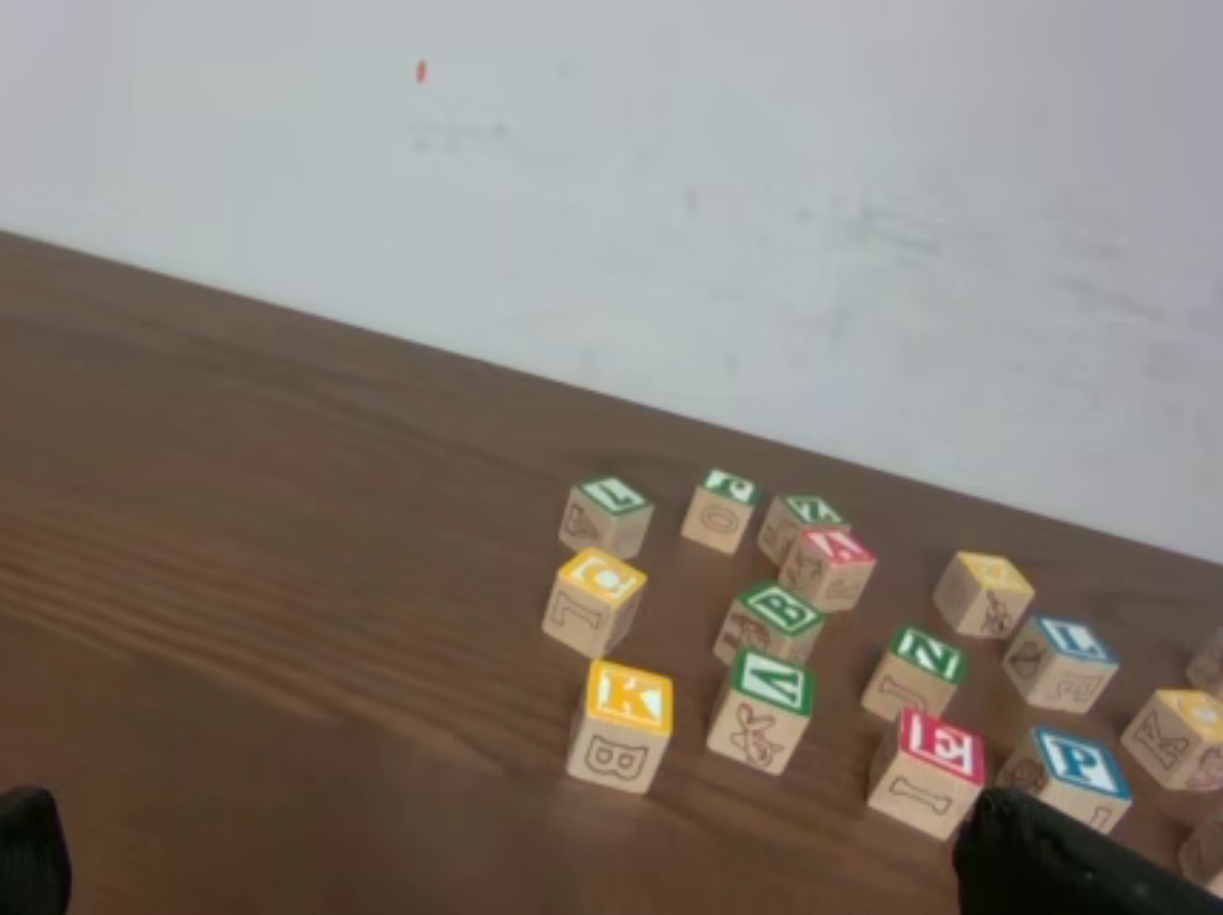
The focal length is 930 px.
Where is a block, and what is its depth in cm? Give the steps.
Position in the image: (1187, 739)
Endpoints: (1151, 775), (1222, 704)
Apparent span = √((1222 − 1151)² + (775 − 704)²) = 100 px
True span ≈ 4.2 cm
Distance = focal length × true span ÷ apparent span = 930 × 4.2 ÷ 100 = 39.1 cm
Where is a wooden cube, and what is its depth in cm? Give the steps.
Position in the image: (927, 773)
Endpoints: (904, 822), (948, 726)
Apparent span = √((948 − 904)² + (822 − 726)²) = 106 px
True span ≈ 3.9 cm
Distance = focal length × true span ÷ apparent span = 930 × 3.9 ÷ 106 = 34.2 cm
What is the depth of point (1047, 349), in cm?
55.4
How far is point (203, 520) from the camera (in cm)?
41.1
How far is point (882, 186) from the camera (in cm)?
53.1
